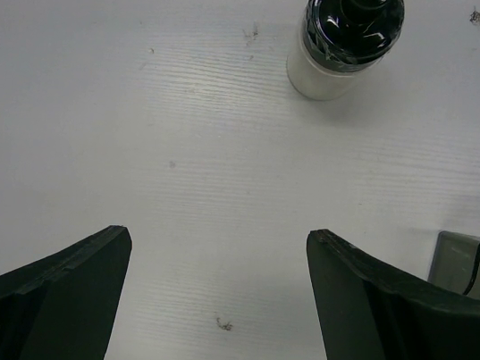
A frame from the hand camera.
Q1. Distance from the end of the fingers to the pale black-capped bottle, please.
A1. 14.2 centimeters.

